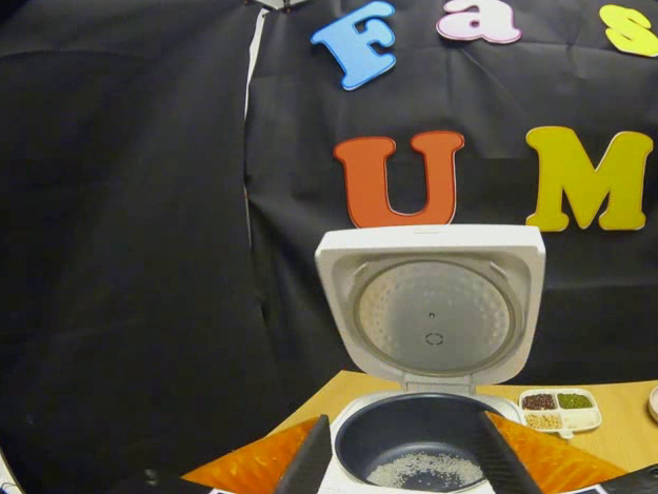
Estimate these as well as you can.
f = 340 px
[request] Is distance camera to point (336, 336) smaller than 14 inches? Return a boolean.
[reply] False
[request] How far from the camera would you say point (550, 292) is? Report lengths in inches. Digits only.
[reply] 24.6
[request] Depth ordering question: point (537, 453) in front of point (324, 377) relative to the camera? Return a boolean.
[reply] True
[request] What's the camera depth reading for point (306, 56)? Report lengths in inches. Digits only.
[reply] 32.6
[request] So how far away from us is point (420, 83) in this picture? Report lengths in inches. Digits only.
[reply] 27.8
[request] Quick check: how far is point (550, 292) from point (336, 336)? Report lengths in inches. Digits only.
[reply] 21.6
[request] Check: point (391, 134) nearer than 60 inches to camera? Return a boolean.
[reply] True
